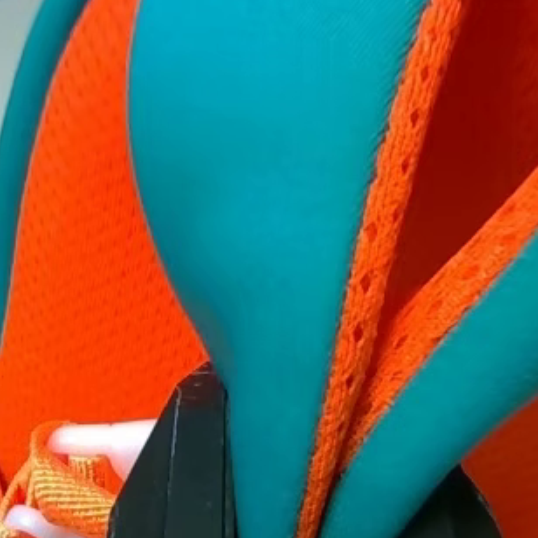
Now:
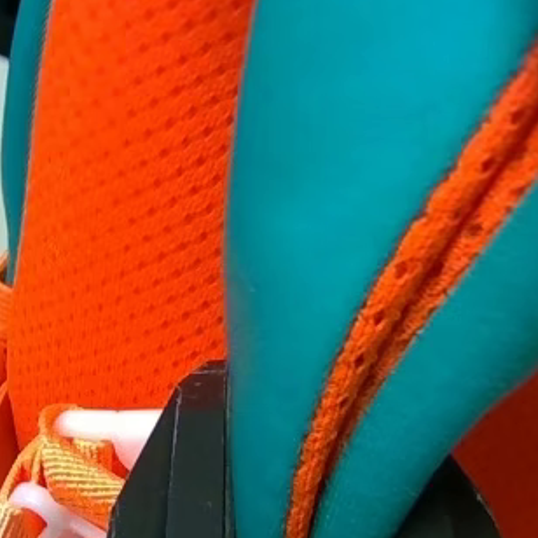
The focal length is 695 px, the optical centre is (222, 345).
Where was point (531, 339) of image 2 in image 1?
on the gripper
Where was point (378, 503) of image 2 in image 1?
on the gripper
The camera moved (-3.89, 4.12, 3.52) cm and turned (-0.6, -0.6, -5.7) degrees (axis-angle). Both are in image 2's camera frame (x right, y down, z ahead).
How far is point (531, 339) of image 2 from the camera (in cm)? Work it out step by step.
Same point in image 1: it moves with the camera, so can't triangulate
Depth by eye ≈ 5.8 cm
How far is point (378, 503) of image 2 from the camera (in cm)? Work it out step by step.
Same point in image 1: it moves with the camera, so can't triangulate
Depth by eye ≈ 7.0 cm
